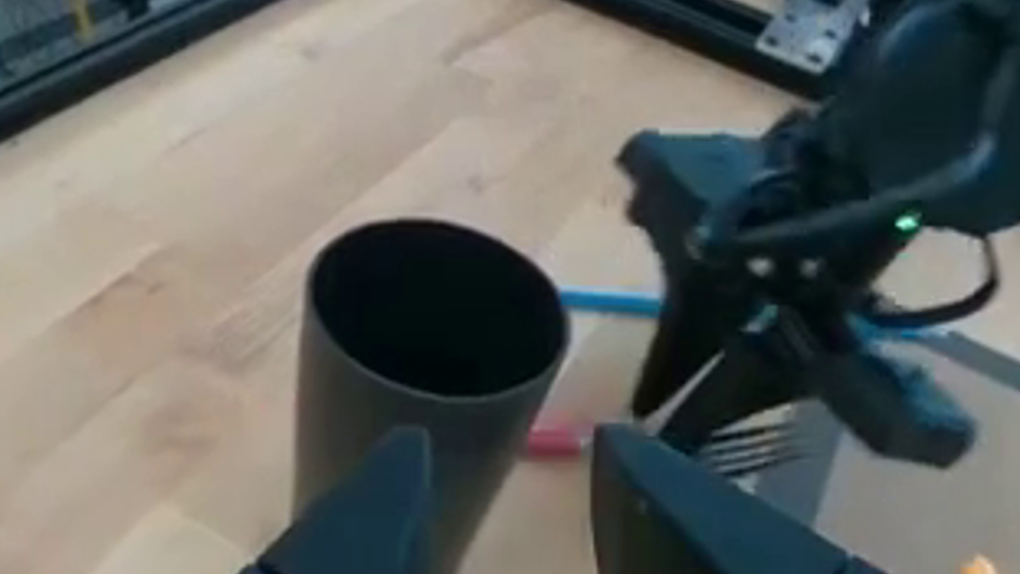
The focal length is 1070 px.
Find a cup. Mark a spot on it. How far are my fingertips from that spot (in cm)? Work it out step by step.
Where the fingertips would meet: pixel (504, 462), depth ≈ 11.0 cm
Cup: pixel (437, 332), depth ≈ 34.8 cm
Forward = object depth - fingertip depth = 34.8 - 11.0 = 23.8 cm
Right of the fingertips ≈ 0.0 cm
Down from the fingertips ≈ -0.1 cm
Distance = sqrt(forward^2 + right^2 + down^2) = sqrt(23.8^2 + 0.0^2 + (-0.1)^2) = 23.8 cm
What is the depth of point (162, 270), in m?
0.486
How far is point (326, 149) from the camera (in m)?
0.586
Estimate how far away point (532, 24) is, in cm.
75.1
